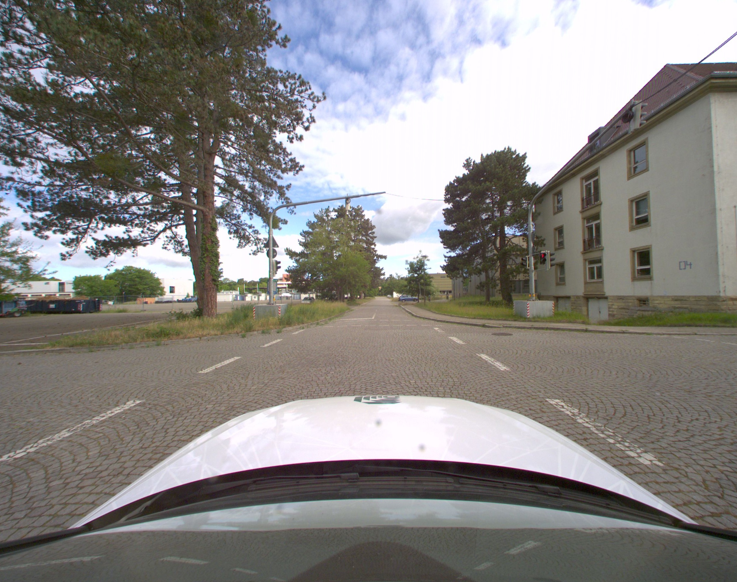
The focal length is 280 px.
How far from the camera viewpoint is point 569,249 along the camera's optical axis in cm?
2540

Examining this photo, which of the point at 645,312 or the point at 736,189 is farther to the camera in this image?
the point at 645,312

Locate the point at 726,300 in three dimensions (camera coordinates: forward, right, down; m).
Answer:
(13.94, 18.27, 0.45)

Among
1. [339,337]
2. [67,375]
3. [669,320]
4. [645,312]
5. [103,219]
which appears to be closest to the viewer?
[67,375]

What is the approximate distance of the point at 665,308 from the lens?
1543cm

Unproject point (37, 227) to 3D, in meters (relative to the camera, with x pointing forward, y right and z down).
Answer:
(13.54, -15.76, -2.98)

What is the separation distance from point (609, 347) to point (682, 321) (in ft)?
33.2

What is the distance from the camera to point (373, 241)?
56.8 m

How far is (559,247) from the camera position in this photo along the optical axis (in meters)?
26.9

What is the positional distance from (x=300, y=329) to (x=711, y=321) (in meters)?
18.0

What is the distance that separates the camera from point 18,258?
23278 mm

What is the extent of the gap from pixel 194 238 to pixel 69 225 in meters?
5.56

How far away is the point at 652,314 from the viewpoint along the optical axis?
51.3 feet

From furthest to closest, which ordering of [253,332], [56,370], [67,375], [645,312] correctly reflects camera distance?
[645,312]
[253,332]
[56,370]
[67,375]

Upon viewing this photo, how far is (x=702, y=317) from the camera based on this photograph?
40.6ft

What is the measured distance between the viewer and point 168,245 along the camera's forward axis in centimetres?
1958

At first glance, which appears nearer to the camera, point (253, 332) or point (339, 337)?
point (339, 337)

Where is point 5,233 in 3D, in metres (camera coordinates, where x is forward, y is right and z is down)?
(24.18, -30.83, -4.80)

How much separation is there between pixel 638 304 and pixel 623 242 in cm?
442

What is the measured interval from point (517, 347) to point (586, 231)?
73.8 ft

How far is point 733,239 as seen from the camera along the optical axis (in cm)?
1406

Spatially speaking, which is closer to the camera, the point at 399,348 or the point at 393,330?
the point at 399,348

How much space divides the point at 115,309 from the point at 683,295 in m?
51.9
